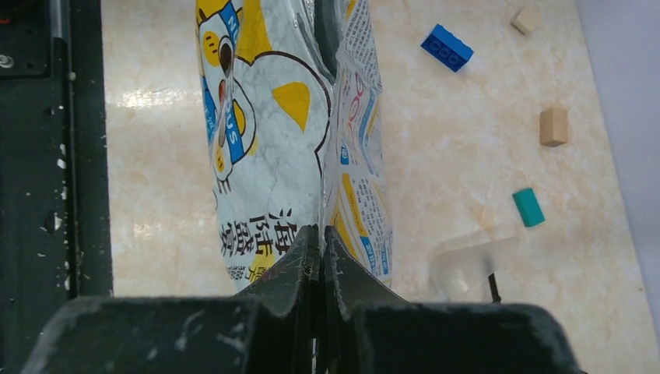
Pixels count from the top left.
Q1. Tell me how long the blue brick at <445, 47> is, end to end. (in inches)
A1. 2.5 inches

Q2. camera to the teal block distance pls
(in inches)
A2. 18.1 inches

